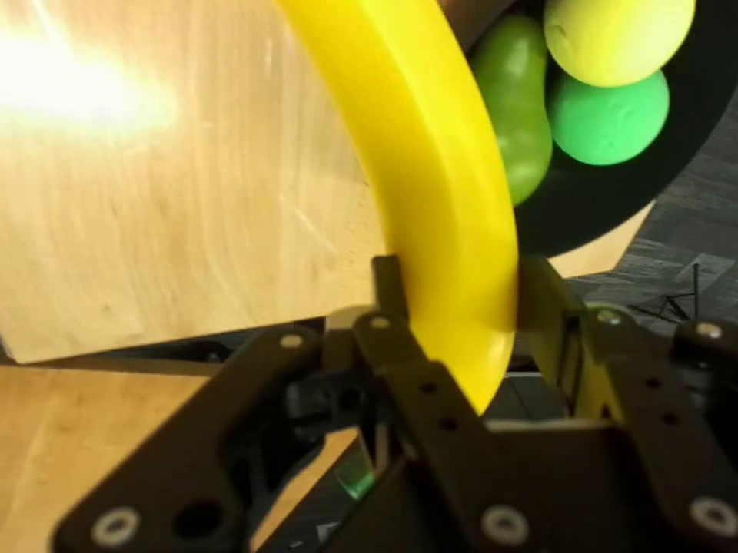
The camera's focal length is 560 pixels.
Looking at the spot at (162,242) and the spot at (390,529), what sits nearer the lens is the spot at (390,529).
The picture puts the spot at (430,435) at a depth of 0.083 m.
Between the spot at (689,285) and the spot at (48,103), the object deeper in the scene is the spot at (689,285).
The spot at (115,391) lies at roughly 0.627 m from the camera.
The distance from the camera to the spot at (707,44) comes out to 0.262 m.
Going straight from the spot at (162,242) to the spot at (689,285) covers 2.633 m.
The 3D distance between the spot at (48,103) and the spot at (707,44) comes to 0.296 m.
